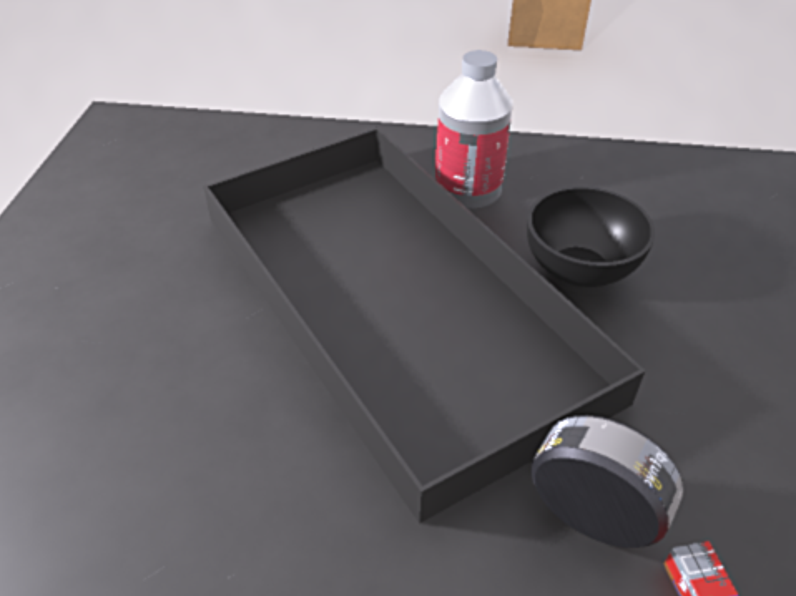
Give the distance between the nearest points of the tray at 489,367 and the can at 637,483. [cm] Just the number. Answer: 0.9
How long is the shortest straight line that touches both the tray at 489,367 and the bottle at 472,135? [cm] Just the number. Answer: 1.9
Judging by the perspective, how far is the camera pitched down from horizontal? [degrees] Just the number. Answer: 45
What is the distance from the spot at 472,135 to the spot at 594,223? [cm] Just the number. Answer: 13.5
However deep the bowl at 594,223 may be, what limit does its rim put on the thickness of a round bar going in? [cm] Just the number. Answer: 9.7
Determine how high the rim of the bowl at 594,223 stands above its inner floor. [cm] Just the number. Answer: 4.6
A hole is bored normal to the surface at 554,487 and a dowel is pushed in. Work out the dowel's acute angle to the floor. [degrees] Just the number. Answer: 0
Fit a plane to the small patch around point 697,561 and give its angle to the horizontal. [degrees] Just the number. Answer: 0
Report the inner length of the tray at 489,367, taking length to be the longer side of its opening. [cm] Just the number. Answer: 36.5
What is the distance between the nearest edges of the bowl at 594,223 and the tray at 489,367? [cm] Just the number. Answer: 1.6
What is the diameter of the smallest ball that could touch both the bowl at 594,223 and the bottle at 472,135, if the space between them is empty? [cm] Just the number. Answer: 6.4
